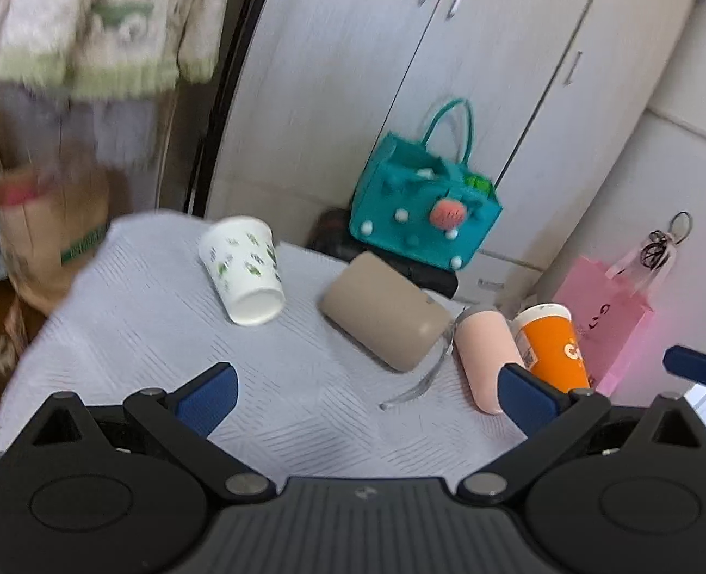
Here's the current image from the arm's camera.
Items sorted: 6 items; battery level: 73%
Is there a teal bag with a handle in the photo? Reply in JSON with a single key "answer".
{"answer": "yes"}
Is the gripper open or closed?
It is open.
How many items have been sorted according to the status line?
The status line says 6 items have been sorted.
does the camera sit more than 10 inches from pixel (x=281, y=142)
Yes
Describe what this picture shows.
A gripper reaches over a pale cloth-covered surface holding a white patterned cup, a grey-brown object, a light pink object and an orange cup, with a teal bag, a pink bag and pale cabinets behind.
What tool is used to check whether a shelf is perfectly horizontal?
A spirit level
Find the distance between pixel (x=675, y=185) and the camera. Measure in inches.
Roughly 31.0 inches.
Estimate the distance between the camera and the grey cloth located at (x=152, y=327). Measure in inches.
Around 12.2 inches.
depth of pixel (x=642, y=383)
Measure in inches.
Approximately 30.1 inches.
